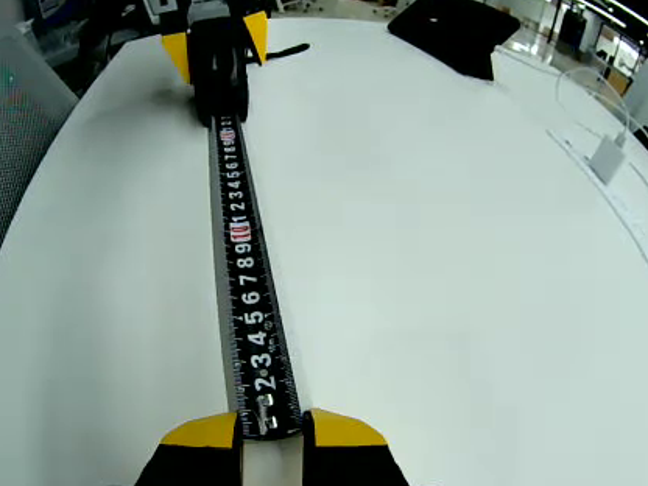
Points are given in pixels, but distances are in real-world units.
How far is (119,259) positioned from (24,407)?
0.105m

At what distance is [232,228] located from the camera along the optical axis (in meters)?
0.176

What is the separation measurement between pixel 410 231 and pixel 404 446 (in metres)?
0.124

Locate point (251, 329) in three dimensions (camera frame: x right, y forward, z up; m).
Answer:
(-0.031, 0.138, -0.038)

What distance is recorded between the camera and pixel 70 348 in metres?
0.127

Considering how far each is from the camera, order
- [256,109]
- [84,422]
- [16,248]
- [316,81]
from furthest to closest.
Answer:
[316,81] → [256,109] → [16,248] → [84,422]

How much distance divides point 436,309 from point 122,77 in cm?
43.3

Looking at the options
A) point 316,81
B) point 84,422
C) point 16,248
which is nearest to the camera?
point 84,422

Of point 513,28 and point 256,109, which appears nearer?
point 256,109

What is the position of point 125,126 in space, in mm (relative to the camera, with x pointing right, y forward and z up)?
(-178, 250, 110)

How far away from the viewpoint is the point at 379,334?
0.156m

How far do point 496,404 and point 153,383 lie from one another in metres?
0.168

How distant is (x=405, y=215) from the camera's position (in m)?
0.208

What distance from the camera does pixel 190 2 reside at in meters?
0.209

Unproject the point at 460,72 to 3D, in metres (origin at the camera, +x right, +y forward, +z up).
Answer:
(0.205, 0.403, 0.243)

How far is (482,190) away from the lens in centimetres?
23.6

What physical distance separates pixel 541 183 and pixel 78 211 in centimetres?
38.6

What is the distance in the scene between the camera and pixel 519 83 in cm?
44.3

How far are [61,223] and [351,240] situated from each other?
19.6 centimetres

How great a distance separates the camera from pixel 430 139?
270 mm

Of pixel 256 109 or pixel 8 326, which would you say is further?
pixel 256 109

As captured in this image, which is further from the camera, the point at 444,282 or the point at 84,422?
the point at 444,282

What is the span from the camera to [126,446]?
105 millimetres
